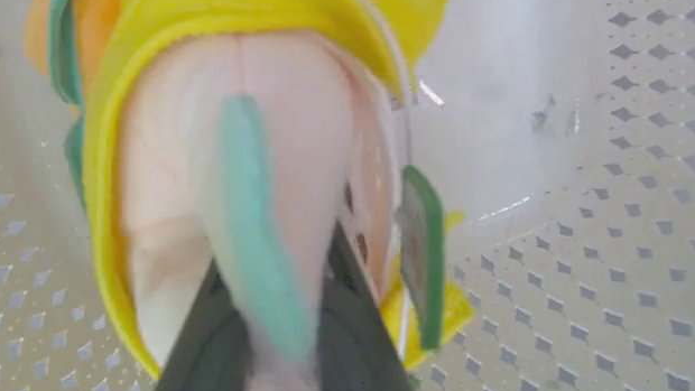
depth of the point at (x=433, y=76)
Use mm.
~245 millimeters
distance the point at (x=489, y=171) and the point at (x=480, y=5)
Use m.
~0.074 meters
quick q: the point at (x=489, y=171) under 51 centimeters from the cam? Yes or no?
Yes
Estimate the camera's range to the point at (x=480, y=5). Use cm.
~23.9 centimeters
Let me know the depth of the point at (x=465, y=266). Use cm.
~25.5 centimeters
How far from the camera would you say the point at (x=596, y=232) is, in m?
~0.238 meters
